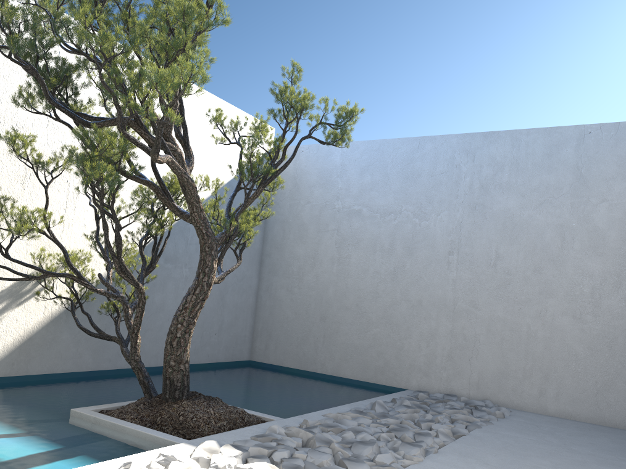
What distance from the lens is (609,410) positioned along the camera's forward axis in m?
4.72

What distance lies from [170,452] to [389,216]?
13.1 ft

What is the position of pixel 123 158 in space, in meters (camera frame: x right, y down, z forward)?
(-1.16, -0.47, 3.38)

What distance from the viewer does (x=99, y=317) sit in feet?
16.2

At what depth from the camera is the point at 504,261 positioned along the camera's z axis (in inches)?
213

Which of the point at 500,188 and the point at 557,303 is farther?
the point at 500,188

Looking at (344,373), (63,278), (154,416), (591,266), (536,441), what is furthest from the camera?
(344,373)

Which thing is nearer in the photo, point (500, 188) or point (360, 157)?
point (500, 188)

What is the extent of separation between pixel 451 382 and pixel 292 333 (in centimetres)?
202

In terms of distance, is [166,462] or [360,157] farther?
[360,157]

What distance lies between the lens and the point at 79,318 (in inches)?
188

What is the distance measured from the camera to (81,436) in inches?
118

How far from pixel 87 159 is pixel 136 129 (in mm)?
495

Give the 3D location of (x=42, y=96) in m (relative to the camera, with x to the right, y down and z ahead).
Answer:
(-1.64, -0.84, 3.40)

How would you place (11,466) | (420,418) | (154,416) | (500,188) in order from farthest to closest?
(500,188)
(420,418)
(154,416)
(11,466)

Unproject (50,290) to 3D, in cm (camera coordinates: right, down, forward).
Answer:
(-203, 43, 421)

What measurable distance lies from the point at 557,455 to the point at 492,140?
3256 mm

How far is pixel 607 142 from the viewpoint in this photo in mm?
5103

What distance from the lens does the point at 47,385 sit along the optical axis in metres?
4.28

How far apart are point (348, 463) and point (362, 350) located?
11.0 feet

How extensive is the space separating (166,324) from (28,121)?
2322mm

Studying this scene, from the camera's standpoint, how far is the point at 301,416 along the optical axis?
3.85 meters

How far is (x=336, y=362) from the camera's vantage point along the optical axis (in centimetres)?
619
